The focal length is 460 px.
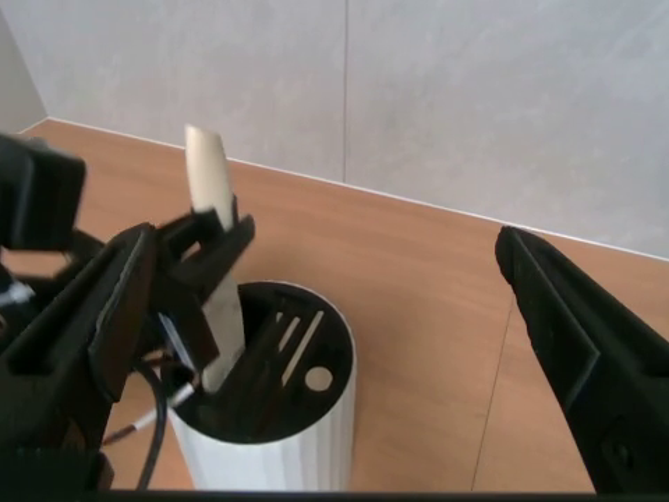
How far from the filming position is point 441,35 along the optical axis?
615mm

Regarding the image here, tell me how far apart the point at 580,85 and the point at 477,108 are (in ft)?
0.41

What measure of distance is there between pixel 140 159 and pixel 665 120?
89.7cm

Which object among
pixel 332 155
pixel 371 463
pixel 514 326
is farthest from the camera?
pixel 332 155

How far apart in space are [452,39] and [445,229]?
0.939ft

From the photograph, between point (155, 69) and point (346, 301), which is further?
point (155, 69)

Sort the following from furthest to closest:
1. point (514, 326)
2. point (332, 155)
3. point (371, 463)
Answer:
point (332, 155)
point (514, 326)
point (371, 463)

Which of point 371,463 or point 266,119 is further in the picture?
point 266,119

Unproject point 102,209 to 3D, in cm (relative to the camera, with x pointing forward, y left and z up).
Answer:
(83.6, 44.7, 7.9)

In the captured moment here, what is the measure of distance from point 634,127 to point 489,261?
248 millimetres

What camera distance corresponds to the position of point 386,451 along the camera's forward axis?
1.619ft

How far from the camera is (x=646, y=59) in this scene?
54.7 centimetres

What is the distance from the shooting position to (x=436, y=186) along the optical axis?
2.491 ft

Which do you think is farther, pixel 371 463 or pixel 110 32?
pixel 110 32

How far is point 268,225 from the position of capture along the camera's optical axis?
79.8 cm

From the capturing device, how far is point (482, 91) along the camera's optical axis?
0.64 m

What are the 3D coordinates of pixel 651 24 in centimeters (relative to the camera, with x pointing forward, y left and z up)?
(52.5, -34.3, 24.7)

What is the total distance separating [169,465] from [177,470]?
0.035ft

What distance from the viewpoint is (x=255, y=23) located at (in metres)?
0.71

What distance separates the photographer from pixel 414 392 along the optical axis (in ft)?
1.81

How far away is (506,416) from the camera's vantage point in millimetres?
529

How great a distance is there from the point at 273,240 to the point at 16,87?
0.72 m

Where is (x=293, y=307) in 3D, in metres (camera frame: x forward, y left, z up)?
(0.375, 0.036, -0.047)
